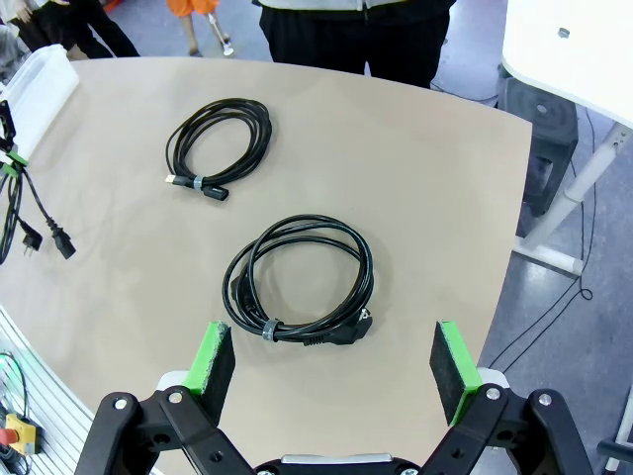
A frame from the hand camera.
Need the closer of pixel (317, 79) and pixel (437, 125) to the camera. Pixel (437, 125)
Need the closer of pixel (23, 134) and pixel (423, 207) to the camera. Pixel (423, 207)
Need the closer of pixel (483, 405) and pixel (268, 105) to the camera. Pixel (483, 405)
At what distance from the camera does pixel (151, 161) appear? 504 millimeters
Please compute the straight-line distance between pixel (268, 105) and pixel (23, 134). 601 millimeters
